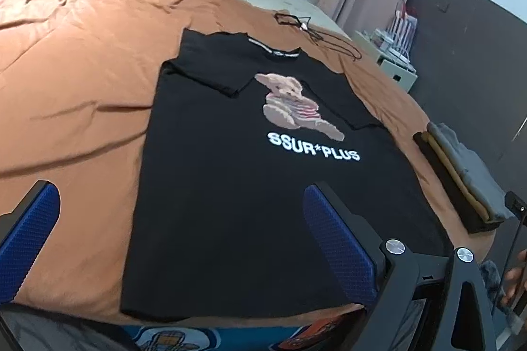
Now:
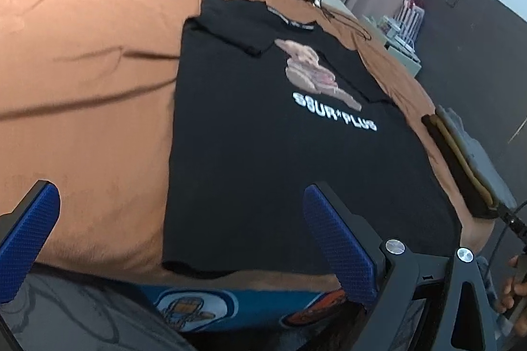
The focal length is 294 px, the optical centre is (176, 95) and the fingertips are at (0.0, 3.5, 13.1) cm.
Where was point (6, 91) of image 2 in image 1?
out of view
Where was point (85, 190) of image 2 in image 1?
[56, 244]
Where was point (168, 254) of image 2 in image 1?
[125, 303]
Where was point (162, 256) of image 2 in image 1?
[120, 305]
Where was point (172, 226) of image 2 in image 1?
[134, 277]
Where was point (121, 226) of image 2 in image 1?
[87, 276]
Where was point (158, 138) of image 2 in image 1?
[124, 193]
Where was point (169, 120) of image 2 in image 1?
[136, 175]
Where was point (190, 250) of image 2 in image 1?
[151, 299]
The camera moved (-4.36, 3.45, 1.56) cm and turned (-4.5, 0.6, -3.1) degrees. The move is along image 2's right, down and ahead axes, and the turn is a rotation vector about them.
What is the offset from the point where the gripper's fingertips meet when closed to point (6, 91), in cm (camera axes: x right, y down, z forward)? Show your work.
Match in image 1: out of view, so can't triangulate
Depth ≈ 26.0 cm
Right of the camera ≈ -17.1 cm
Down from the camera ≈ -0.4 cm
Offset = (right, down, depth) − fingertips = (-17.1, -0.4, 26.0) − (0.0, 3.5, 13.1) = (-17.1, -3.9, 12.9) cm
Between the fingers? no
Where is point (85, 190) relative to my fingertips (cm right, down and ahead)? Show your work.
Match in image 1: (56, 244)
Lens distortion: too large to triangulate
Depth ≈ 21.6 cm
Right of the camera ≈ -7.3 cm
Down from the camera ≈ 7.5 cm
Offset = (right, down, depth) − fingertips = (-7.3, 7.5, 21.6) − (0.0, 3.5, 13.1) = (-7.3, 4.0, 8.5) cm
Between the fingers? no
